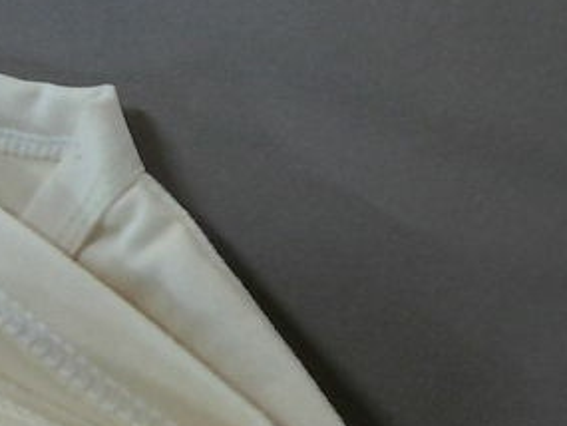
How far is pixel column 156, row 243 from me, looking through this camera? [meters] Roughly is fine. Tell me briefly.
Answer:
Depth: 0.19 metres.
What is the distance between the camera and pixel column 4, row 50? [meters] Roughly is fine. Tell me briefly.
Answer:
Roughly 0.21 metres.
depth of pixel column 410, row 106
[meters] Roughly is fine. Tell me briefly.
Answer:
Depth: 0.19 metres.
How far from pixel column 410, row 106 is pixel column 452, row 373? [meters] Roughly is fine. Tell me briefly.
Answer:
Best guess: 0.05 metres.
Judge whether pixel column 562, row 206 lies more than 0.3 metres away from the camera. Answer yes or no.
Answer:
no
